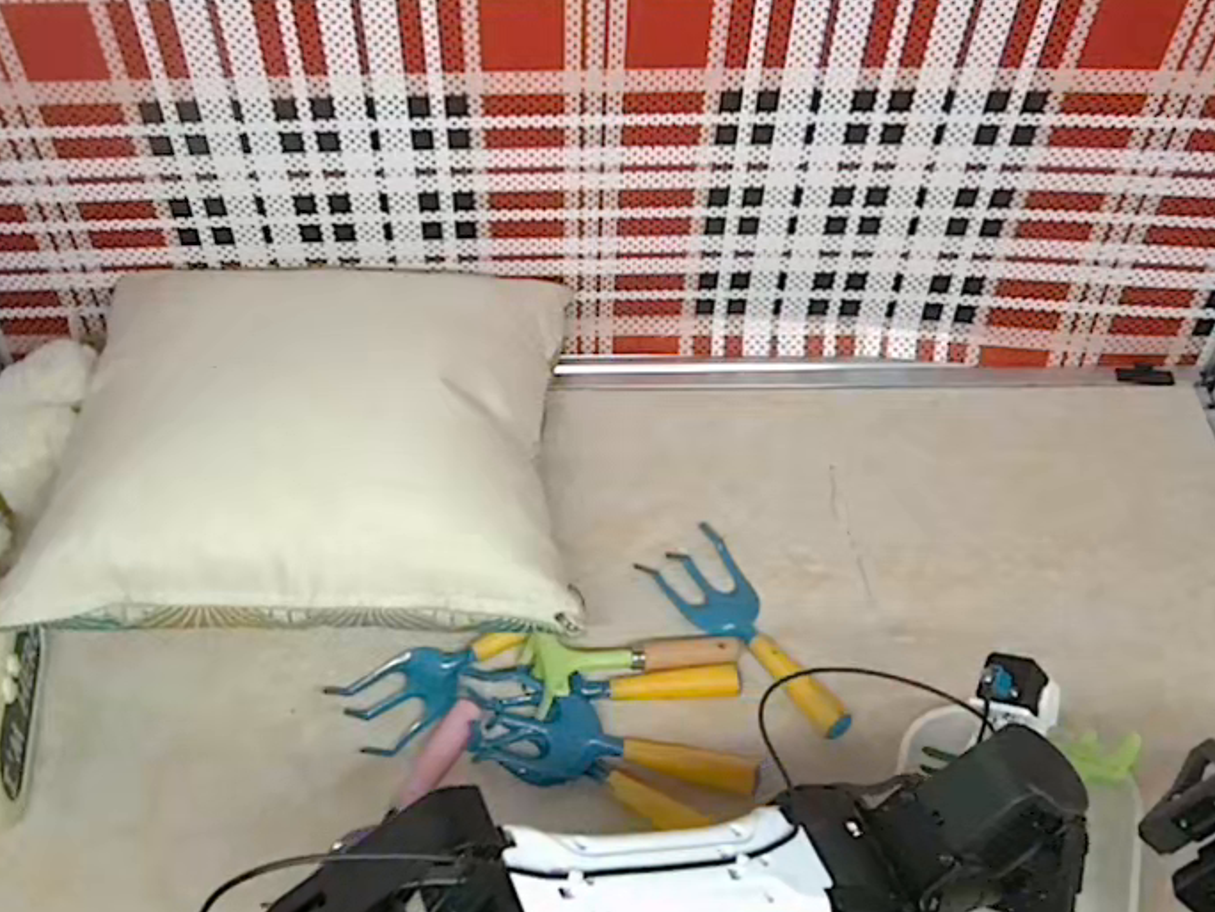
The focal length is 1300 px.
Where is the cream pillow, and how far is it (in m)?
(304, 448), 1.020 m
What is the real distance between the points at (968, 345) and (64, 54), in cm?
85.6
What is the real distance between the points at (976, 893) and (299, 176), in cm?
79.4
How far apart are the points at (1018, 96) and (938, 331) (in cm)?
26.0
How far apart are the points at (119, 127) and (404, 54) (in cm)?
25.0
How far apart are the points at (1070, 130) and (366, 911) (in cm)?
89.6
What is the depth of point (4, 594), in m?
0.941
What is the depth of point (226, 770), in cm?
97.0
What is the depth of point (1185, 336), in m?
1.256
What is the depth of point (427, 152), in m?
1.110
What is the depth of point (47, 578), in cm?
93.9
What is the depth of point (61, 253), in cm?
118.5
